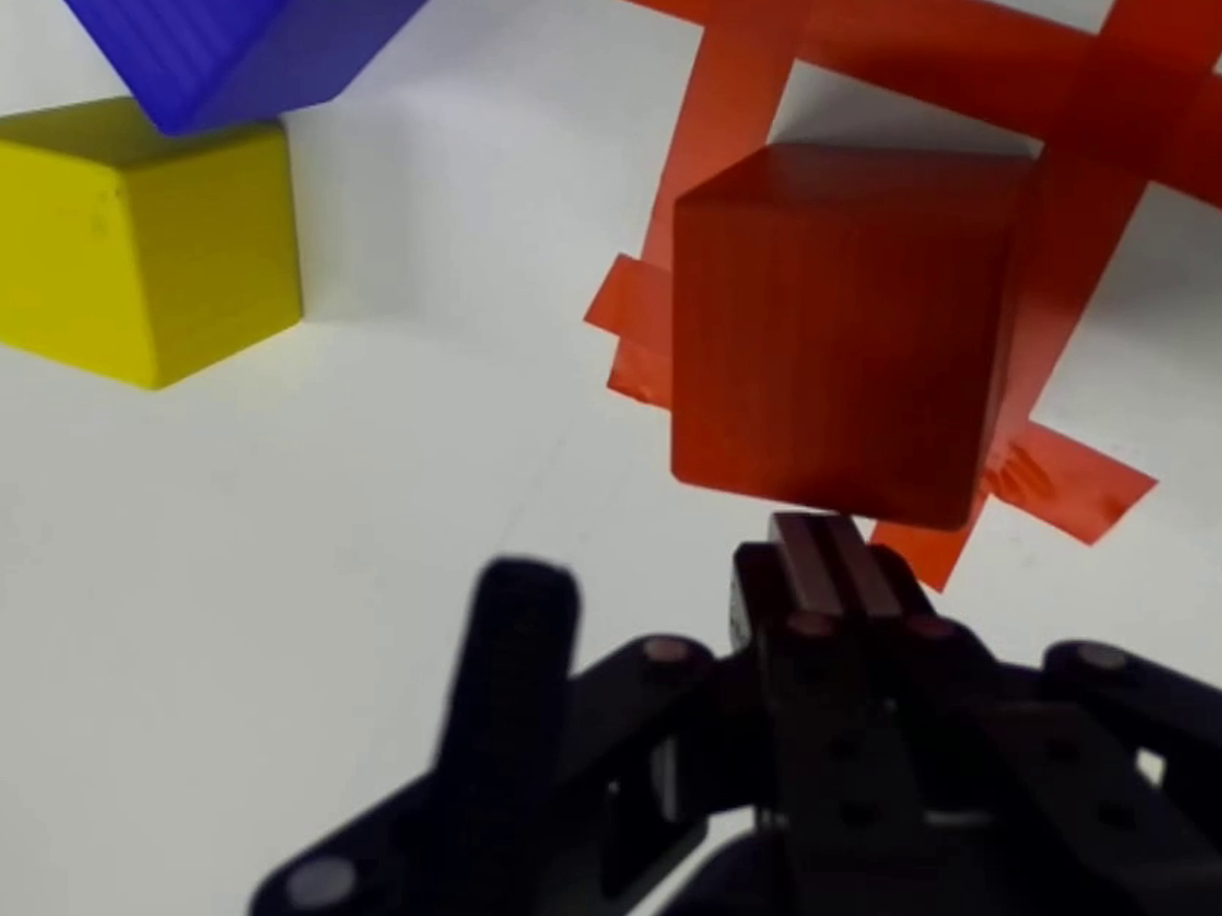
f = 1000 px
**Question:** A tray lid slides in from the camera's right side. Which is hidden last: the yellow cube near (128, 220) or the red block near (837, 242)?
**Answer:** the yellow cube

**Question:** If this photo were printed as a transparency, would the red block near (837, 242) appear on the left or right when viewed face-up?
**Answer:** right

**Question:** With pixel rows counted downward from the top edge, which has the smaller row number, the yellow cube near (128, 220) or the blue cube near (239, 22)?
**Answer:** the blue cube

